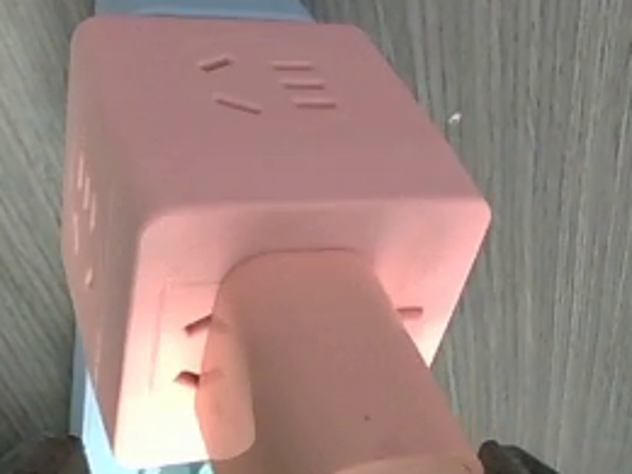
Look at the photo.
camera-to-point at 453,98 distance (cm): 25.3
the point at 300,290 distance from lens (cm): 13.1
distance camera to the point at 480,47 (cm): 24.4
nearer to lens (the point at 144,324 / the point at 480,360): point at 144,324
